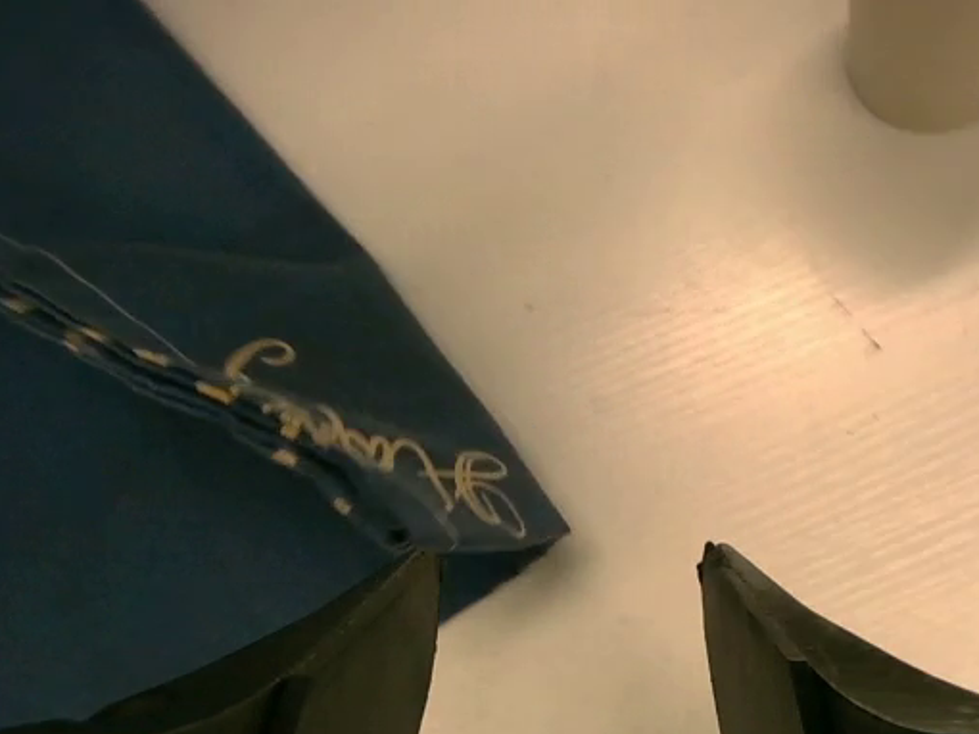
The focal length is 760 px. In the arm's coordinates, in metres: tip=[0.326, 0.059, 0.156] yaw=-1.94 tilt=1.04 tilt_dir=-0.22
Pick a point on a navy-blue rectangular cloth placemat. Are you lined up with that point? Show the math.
Navy-blue rectangular cloth placemat: pixel (229, 425)
Where the gripper would land if it went straight down: (670, 567)
Offset right in the image ≈ -0.173 m
Offset up in the image ≈ 0.059 m
Image right, in the arm's axes = (cos(yaw), sin(yaw)) = (cos(-1.94), sin(-1.94)) = (-0.361, -0.933)
Image up, in the arm's axes = (-sin(yaw), cos(yaw)) = (0.933, -0.361)
Move = offset right × image right + offset up × image up = -0.173 × (-0.361, -0.933) + 0.059 × (0.933, -0.361) = (0.117, 0.140) m
New position = tip + move = (0.326, 0.059) + (0.117, 0.140) = (0.443, 0.199) m
Length of the move = √(0.117² + 0.140²) = 0.182 m
Lined up (within 0.02 m)? 0.182 ≥ 0.02, so no
